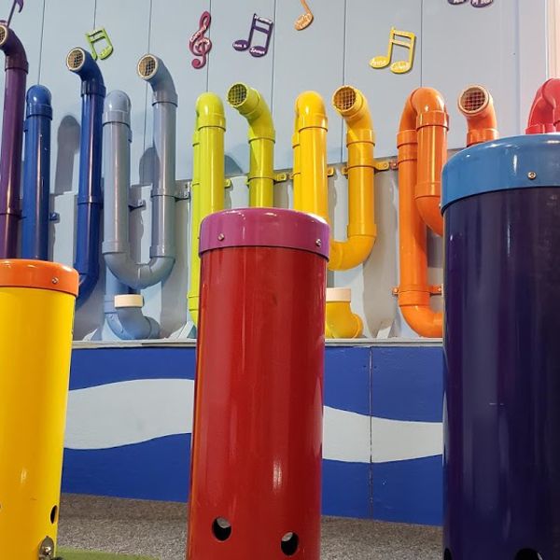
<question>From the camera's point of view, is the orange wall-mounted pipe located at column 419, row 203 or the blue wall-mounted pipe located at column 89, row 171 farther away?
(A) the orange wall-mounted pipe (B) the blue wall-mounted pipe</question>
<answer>B</answer>
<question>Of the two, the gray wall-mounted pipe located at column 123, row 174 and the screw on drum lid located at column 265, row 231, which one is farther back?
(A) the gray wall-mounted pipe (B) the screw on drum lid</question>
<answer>A</answer>
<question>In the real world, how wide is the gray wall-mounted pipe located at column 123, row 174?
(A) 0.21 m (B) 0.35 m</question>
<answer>A</answer>
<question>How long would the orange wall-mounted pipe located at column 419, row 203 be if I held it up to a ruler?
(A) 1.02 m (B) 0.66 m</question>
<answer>B</answer>
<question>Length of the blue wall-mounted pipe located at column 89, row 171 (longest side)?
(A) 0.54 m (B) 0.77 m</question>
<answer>B</answer>
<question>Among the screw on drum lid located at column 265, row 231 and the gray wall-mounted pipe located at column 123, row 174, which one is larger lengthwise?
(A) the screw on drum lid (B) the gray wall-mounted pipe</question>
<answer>B</answer>
